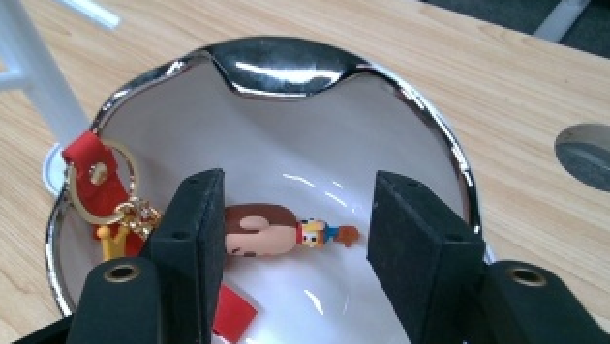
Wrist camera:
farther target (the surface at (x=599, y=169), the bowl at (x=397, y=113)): surface at (x=599, y=169)
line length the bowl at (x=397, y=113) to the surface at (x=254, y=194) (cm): 7.4
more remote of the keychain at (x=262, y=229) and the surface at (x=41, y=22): surface at (x=41, y=22)
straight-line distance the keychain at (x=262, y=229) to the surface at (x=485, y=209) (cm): 12.8
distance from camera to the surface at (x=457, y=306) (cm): 7.9
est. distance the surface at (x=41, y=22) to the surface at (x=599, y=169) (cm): 42.2
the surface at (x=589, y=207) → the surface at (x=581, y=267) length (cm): 3.7
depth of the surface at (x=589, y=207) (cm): 23.2
